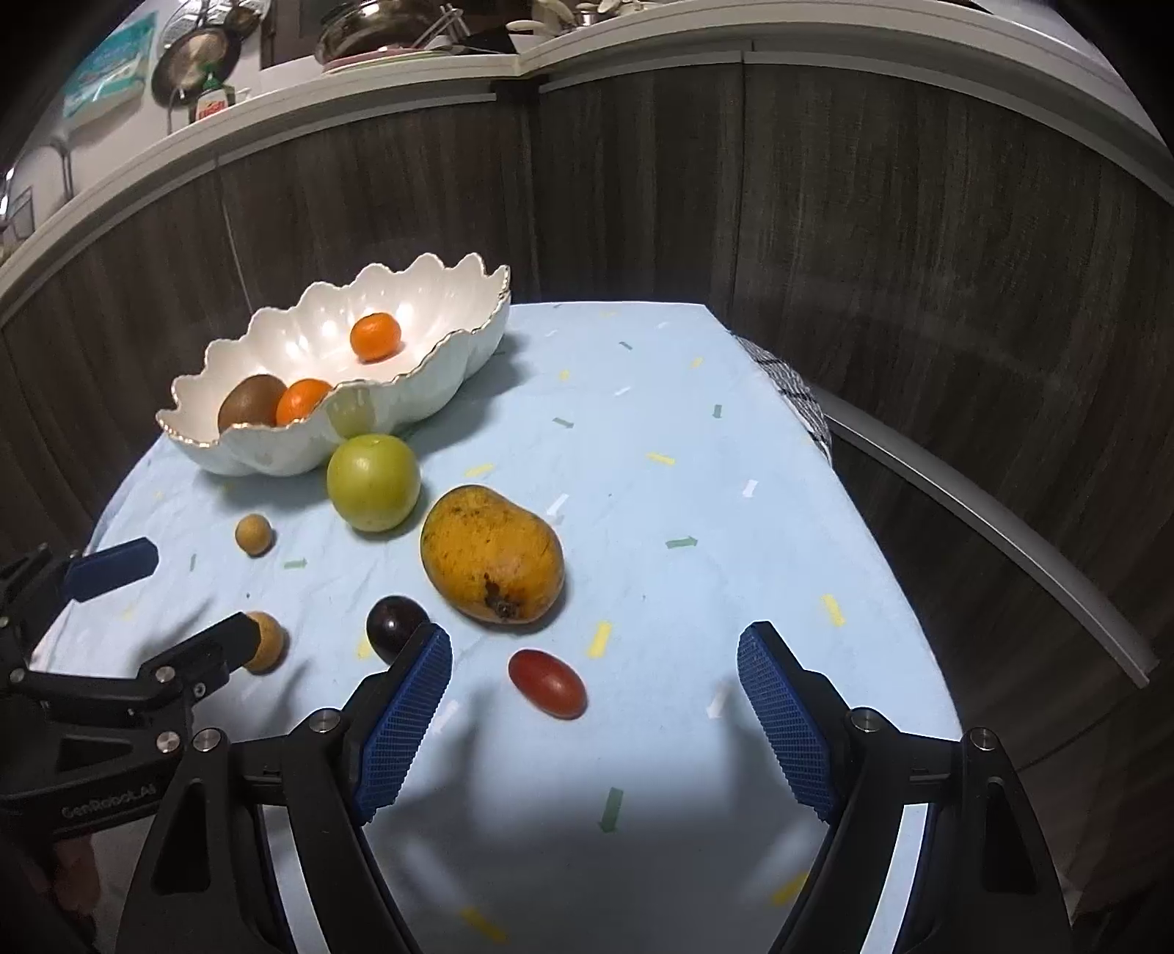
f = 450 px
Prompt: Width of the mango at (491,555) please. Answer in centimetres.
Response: I'd put it at 4.4 cm.

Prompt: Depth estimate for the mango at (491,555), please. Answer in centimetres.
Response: Roughly 15.1 cm.

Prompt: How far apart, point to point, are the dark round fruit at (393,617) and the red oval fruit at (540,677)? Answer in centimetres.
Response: Around 5.8 cm.

